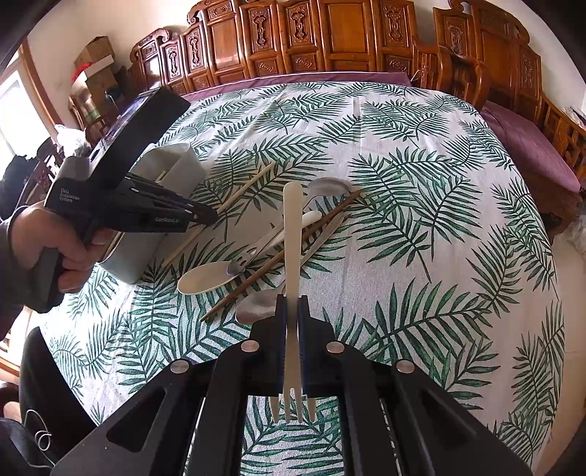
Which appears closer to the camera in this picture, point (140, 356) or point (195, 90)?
point (140, 356)

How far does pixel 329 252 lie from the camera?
205 millimetres

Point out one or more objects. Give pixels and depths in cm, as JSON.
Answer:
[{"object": "fork", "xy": [293, 256], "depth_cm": 12.6}, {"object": "tray", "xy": [182, 164], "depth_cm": 26.0}]

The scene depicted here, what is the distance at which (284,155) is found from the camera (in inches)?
11.76

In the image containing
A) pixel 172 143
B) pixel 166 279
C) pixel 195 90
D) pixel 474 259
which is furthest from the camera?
pixel 195 90

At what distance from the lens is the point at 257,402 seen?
14.3cm

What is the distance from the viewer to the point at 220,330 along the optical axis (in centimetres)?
18.1

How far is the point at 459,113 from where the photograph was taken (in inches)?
12.89

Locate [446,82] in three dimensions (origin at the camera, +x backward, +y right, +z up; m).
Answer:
(-0.388, 0.432, 0.461)

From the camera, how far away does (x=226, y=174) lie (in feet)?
0.99

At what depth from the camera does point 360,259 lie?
195 millimetres

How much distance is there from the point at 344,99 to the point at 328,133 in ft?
0.52

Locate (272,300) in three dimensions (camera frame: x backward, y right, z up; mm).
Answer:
(-183, -16, -44)

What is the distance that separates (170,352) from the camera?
174 millimetres

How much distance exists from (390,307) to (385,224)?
85 mm

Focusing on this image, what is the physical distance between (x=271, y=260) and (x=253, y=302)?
43 millimetres

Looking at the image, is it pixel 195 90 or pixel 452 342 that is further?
pixel 195 90

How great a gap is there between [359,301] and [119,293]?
10.99 inches
